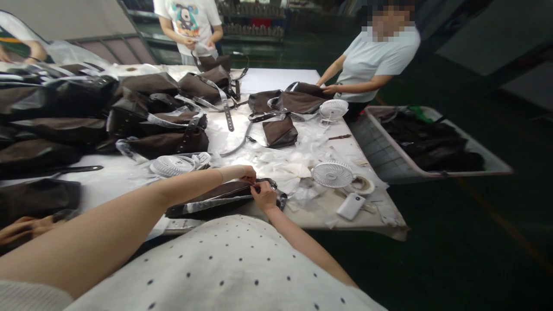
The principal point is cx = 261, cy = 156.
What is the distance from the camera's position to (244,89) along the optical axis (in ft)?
4.082

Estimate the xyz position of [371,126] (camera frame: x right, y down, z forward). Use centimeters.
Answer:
(103.1, -36.9, 130.3)

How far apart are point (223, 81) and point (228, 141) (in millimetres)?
636

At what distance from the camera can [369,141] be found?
1.324 metres

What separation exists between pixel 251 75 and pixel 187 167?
1.390m

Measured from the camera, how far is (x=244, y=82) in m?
1.313

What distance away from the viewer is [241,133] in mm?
905

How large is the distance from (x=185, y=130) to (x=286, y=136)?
0.525 meters

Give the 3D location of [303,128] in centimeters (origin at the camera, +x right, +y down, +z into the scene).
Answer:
(27.2, -24.2, 91.0)

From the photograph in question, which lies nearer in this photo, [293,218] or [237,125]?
[293,218]

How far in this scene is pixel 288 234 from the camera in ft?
1.154

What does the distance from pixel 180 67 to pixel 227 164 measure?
146.6cm

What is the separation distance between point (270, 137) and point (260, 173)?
29.0cm

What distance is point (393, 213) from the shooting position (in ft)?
2.147

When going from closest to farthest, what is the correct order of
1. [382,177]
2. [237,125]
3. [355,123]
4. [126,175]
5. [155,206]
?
[155,206]
[126,175]
[237,125]
[382,177]
[355,123]

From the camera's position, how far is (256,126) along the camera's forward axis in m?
0.955

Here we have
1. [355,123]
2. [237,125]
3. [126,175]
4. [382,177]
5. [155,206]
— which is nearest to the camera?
[155,206]

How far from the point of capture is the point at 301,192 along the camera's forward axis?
680mm

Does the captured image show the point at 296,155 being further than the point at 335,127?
No

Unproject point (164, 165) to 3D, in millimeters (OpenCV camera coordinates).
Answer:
(-399, 54, 569)

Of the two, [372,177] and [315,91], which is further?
[315,91]

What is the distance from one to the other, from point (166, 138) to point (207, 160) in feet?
0.758

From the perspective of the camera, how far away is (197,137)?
28.29 inches
